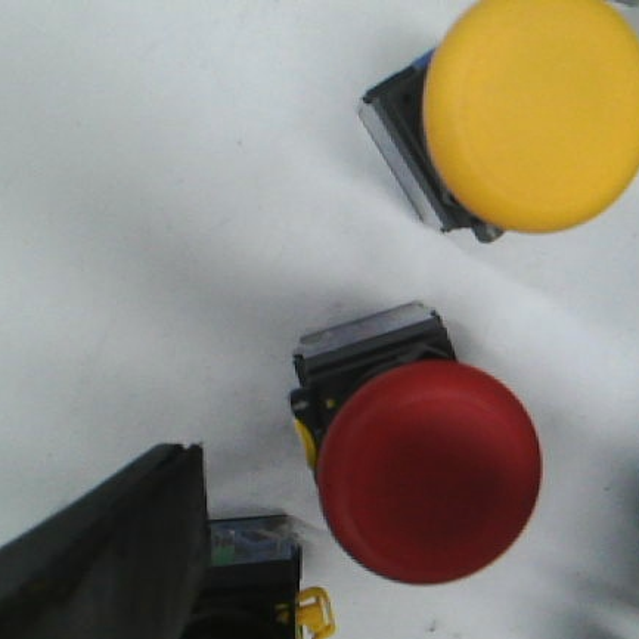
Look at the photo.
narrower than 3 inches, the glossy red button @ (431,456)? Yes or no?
Yes
